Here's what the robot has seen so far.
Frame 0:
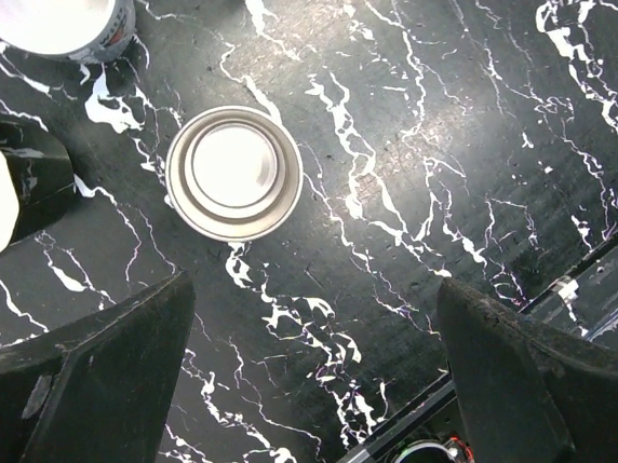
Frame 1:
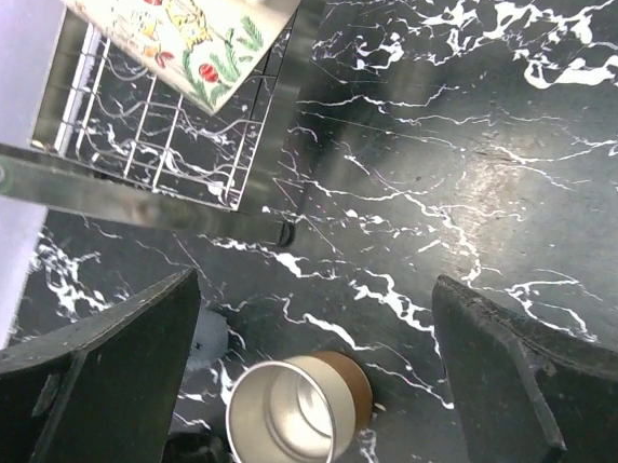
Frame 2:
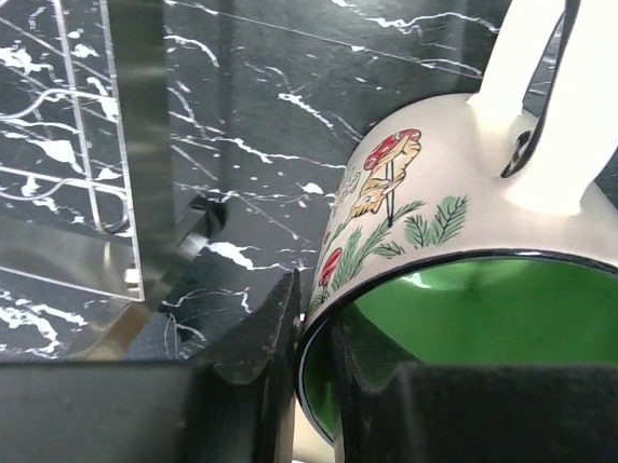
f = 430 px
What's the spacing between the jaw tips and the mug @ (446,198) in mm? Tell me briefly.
Estimated at 64 millimetres.

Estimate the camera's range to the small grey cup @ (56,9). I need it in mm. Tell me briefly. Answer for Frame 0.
Close to 204 millimetres.

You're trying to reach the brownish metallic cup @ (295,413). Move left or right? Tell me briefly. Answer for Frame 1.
Easy: left.

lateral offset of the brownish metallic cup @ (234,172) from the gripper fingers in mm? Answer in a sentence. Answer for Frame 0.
I'd say 62 millimetres to the left.

